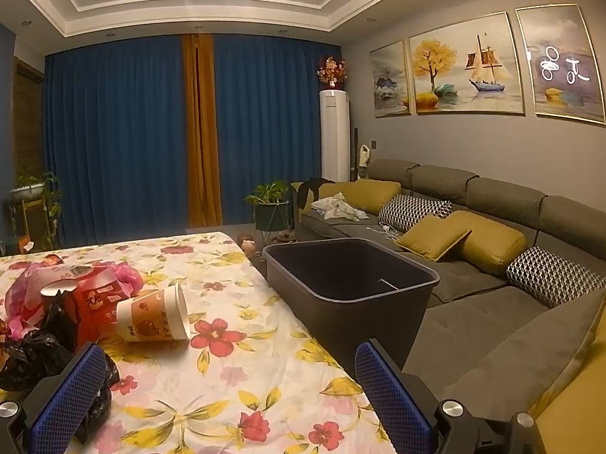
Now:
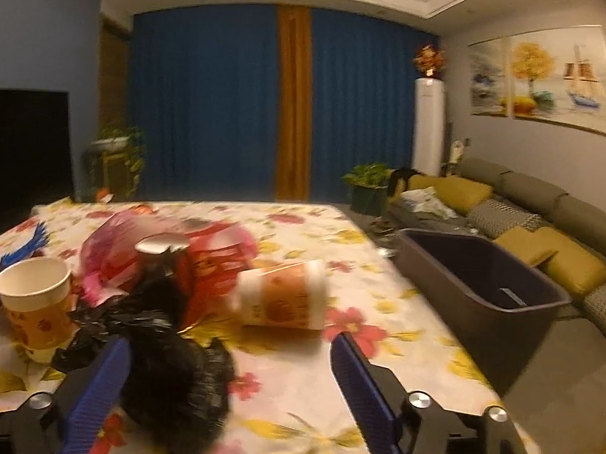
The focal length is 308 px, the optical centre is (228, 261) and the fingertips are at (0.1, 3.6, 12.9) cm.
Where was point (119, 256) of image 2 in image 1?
[31, 301]
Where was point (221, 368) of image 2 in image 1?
[108, 374]
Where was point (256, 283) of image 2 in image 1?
[128, 309]
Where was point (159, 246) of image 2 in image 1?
[55, 290]
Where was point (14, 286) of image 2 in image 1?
out of view
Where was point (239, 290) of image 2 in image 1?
[117, 316]
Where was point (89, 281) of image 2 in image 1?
[13, 324]
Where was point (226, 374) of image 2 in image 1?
[112, 378]
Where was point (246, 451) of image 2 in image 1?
[125, 427]
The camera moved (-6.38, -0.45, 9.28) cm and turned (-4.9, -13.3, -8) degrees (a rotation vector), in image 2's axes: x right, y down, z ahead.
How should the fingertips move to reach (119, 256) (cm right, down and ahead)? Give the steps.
Same point in image 1: (31, 301)
Lens distortion: too large to triangulate
Estimated depth ≈ 29.8 cm
Right of the camera ≈ -11.0 cm
Down from the camera ≈ -0.5 cm
From the fingertips = (right, down, depth) - fingertips = (-11.0, -0.5, 29.8) - (0.1, 3.6, 12.9) = (-11.1, -4.1, 16.9) cm
Between the fingers? no
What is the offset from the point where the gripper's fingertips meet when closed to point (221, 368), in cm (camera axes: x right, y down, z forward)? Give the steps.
Same point in image 1: (108, 374)
Lens distortion: too large to triangulate
Estimated depth ≈ 21.1 cm
Right of the camera ≈ -0.5 cm
Down from the camera ≈ 7.6 cm
From the fingertips = (right, down, depth) - fingertips = (-0.5, 7.6, 21.1) - (0.1, 3.6, 12.9) = (-0.6, 4.0, 8.2) cm
Between the fingers? no
